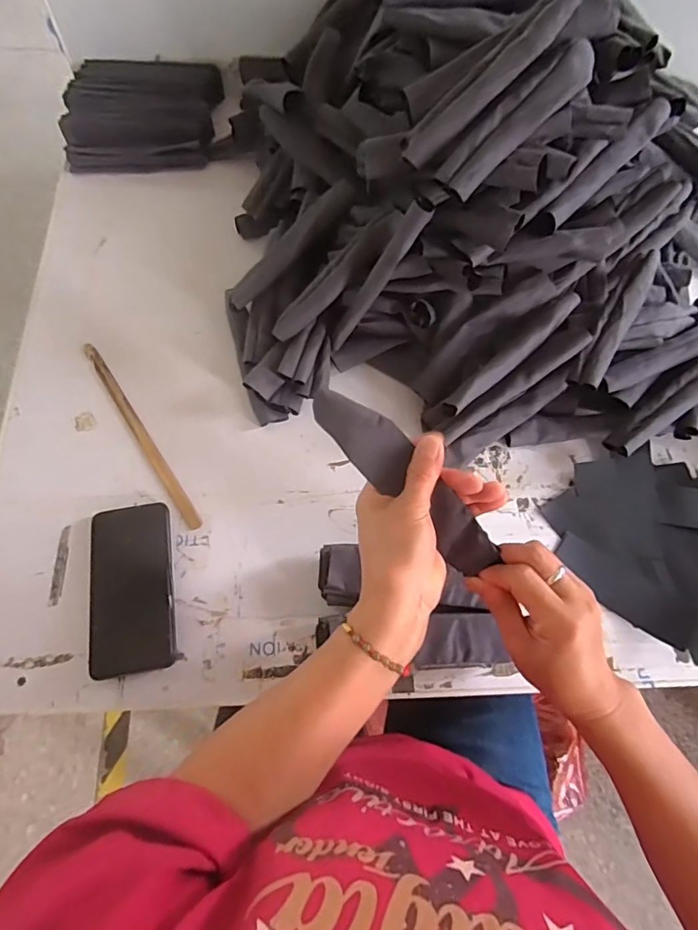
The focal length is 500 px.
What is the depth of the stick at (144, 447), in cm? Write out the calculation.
Edges: (85, 345), (197, 528)
True size across the view ~ 24.4 cm
Size in the image = sqrt((197 - 85)**2 + (528 - 345)**2) = 215 px
Distance from the camera = focal length * true size / size in the image = 500 * 24.4 / 215 = 56.7 cm
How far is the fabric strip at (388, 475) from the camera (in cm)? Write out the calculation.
Edges: (324, 390), (487, 568)
True size across the view ~ 17.9 cm
Size in the image = sqrt((487 - 324)**2 + (568 - 390)**2) = 241 px
Distance from the camera = focal length * true size / size in the image = 500 * 17.9 / 241 = 37.1 cm
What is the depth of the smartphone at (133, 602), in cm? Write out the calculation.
Edges: (124, 507), (134, 674)
True size across the view ~ 16.8 cm
Size in the image = sqrt((134 - 124)**2 + (674 - 507)**2) = 167 px
Distance from the camera = focal length * true size / size in the image = 500 * 16.8 / 167 = 50.3 cm
